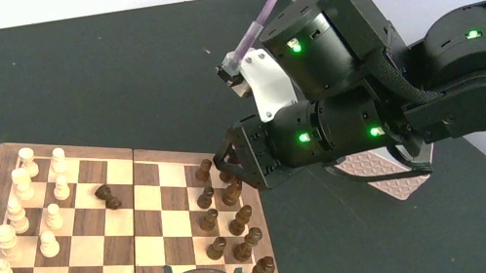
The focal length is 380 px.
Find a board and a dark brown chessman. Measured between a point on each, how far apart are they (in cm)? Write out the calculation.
Board: pixel (112, 249), depth ≈ 36.0 cm
Dark brown chessman: pixel (103, 192), depth ≈ 38.4 cm
Gap in the image plane ≈ 5.3 cm
Depth gap = 38.4 - 36.0 = 2.4 cm
Straight-line distance = √(gap in the image plane² + depth gap²) = √(5.3² + 2.4²) = 5.8 cm
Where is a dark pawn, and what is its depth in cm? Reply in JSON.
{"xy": [216, 249], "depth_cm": 36.3}
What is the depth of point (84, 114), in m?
0.491
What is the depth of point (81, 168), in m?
0.409
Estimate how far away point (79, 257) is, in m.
0.348
